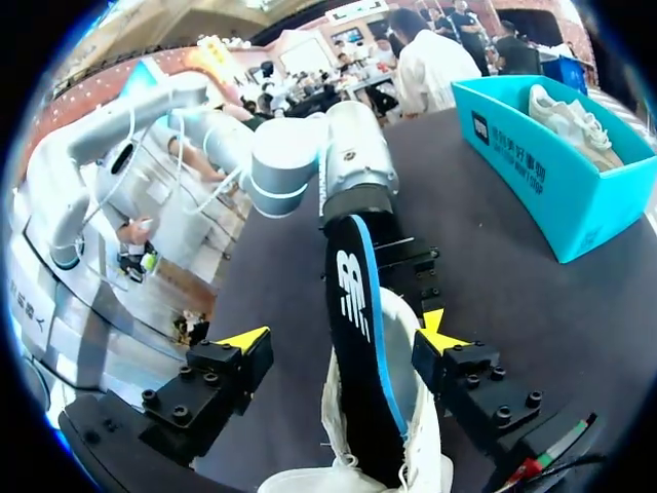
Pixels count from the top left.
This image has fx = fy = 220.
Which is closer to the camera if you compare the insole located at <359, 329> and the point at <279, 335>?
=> The insole located at <359, 329> is closest.
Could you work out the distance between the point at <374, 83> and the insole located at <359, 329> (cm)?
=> Around 243.6 centimetres.
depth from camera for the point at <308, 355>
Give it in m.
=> Close to 0.268 metres.
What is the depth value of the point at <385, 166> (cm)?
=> 25.1 centimetres.
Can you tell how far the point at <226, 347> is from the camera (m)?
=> The point at <226, 347> sits about 0.077 metres away.
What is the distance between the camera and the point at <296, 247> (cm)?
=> The depth is 42.1 centimetres.
